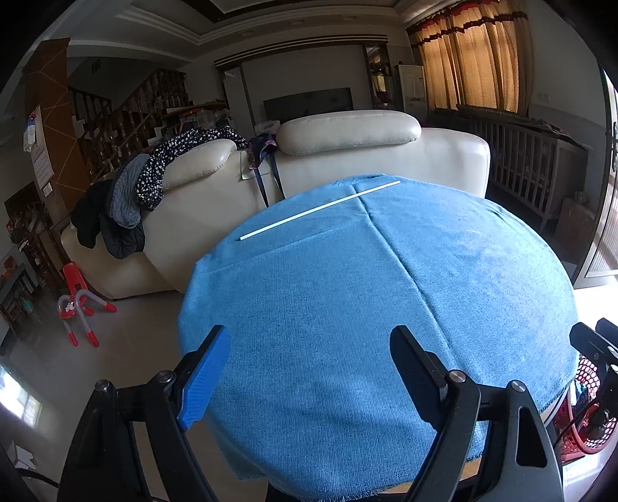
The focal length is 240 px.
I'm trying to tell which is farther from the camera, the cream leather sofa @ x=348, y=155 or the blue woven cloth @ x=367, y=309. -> the cream leather sofa
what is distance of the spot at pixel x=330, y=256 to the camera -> about 47.2 cm
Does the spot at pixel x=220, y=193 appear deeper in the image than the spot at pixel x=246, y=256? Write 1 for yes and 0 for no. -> 1
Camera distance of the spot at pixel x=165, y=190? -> about 80.2 cm
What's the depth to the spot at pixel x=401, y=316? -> about 32.5 cm
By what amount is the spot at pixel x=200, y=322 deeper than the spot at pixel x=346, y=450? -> about 18.5 cm
